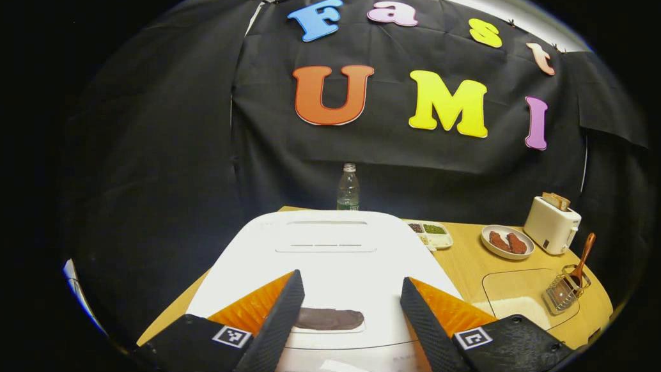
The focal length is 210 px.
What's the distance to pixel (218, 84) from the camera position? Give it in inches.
about 25.1 inches
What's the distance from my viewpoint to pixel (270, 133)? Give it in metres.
about 0.762 metres
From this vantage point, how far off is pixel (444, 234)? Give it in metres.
about 0.499 metres
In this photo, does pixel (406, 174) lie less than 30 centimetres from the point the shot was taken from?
no
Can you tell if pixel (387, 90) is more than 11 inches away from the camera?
yes
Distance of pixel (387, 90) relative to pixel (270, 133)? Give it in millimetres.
about 476 millimetres
